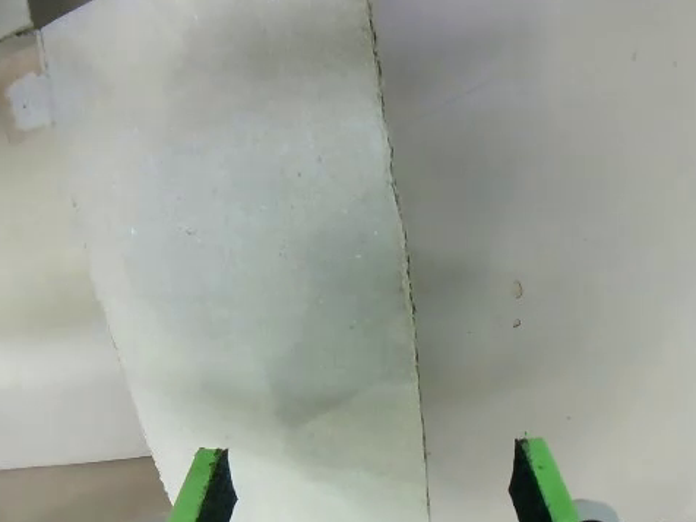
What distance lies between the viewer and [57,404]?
12.49 inches

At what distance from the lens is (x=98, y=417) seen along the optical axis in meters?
0.32

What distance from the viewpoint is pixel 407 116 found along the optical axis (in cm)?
26.8

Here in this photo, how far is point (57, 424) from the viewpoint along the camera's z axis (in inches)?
12.65

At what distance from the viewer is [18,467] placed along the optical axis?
33.7 cm

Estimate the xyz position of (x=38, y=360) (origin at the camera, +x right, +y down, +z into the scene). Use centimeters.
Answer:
(-20.6, 6.2, 31.0)

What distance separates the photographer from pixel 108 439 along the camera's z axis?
1.059 feet

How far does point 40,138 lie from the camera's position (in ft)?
0.90

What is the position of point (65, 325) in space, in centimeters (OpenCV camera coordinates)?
(-17.8, 3.7, 30.2)

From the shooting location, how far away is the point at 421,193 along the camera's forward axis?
0.908 feet

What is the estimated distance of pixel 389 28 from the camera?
25.8 cm
